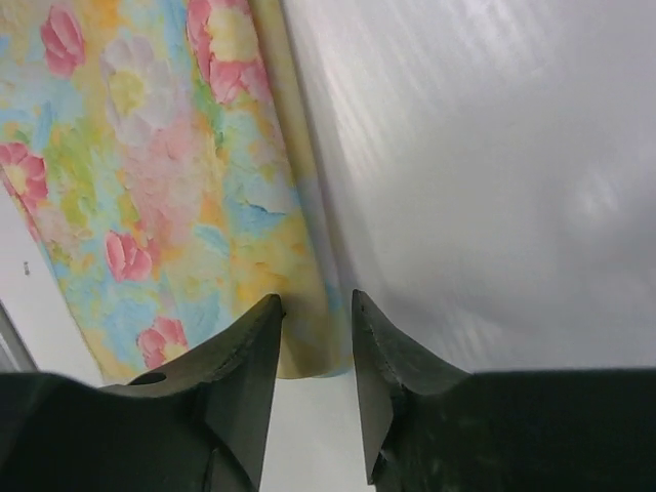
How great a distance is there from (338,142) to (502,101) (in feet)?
0.184

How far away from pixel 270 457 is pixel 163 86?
196 mm

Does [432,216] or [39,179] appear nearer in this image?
[432,216]

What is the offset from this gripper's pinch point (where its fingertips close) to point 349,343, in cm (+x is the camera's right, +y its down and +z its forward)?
(1.3, 2.0, 1.7)

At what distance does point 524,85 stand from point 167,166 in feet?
0.469

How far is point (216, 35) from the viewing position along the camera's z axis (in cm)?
13.9

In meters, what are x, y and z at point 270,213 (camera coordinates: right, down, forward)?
(-0.022, -0.013, 0.148)

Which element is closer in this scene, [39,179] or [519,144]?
[519,144]

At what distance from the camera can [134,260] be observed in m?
0.212

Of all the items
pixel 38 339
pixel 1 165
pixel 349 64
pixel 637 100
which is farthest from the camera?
pixel 38 339

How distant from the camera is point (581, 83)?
106 millimetres

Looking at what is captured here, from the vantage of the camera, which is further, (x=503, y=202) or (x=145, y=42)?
(x=145, y=42)

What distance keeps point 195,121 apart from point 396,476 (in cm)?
14.6

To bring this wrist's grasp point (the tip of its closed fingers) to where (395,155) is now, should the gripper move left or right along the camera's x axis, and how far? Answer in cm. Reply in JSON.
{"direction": "right", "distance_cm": 2.7}

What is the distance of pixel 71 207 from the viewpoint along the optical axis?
0.749 ft

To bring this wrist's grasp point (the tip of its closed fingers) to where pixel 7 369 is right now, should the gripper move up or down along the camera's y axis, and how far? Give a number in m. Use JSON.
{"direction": "down", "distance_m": 0.102}

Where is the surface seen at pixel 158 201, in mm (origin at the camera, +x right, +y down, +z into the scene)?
(-80, -22, 188)

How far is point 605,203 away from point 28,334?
1.401ft

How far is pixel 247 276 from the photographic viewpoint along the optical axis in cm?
16.2

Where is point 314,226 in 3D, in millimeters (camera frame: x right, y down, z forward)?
(-6, -9, 153)

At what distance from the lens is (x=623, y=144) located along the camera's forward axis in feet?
0.347

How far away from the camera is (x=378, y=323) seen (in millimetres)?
109

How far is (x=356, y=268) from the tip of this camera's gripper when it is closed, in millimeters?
22

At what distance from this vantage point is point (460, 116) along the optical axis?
0.124 meters

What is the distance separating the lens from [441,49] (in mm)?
121

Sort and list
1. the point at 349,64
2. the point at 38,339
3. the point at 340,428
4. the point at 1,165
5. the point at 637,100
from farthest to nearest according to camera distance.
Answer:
1. the point at 38,339
2. the point at 1,165
3. the point at 340,428
4. the point at 349,64
5. the point at 637,100

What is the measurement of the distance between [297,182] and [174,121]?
0.212 feet
